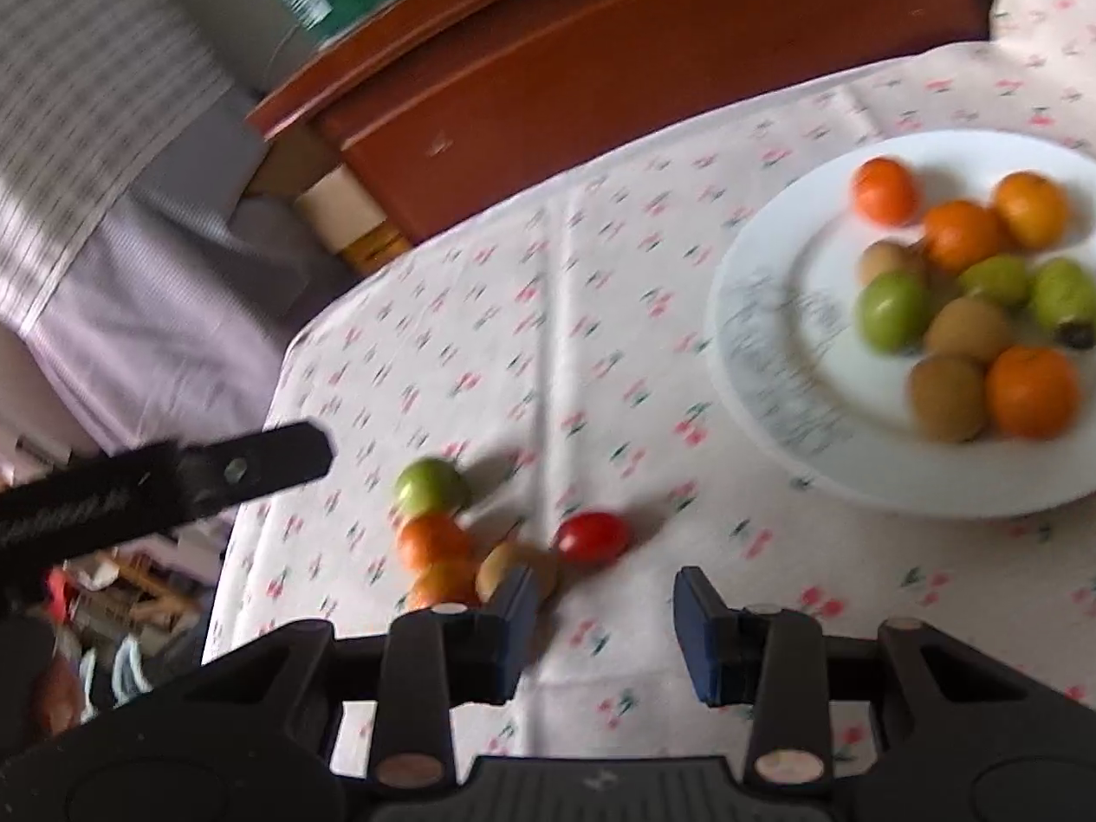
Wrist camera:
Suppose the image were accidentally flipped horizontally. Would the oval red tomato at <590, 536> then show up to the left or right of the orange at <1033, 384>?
Right

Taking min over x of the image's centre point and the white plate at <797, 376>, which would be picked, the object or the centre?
The centre

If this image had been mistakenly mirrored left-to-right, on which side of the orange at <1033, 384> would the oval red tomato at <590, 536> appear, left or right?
Right

